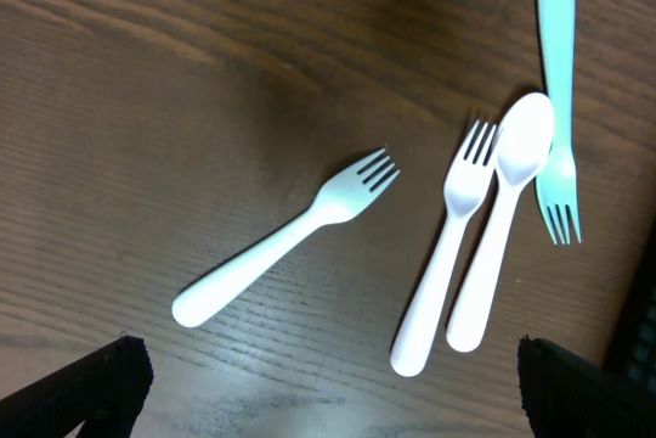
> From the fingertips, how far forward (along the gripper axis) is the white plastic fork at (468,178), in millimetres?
about 153 mm
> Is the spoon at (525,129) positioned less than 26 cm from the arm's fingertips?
yes
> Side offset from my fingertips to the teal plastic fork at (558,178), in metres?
right by 0.140 m
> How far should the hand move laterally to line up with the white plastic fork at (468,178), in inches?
right by 3.3 in
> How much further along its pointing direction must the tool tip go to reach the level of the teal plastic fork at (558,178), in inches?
about 6.1 in
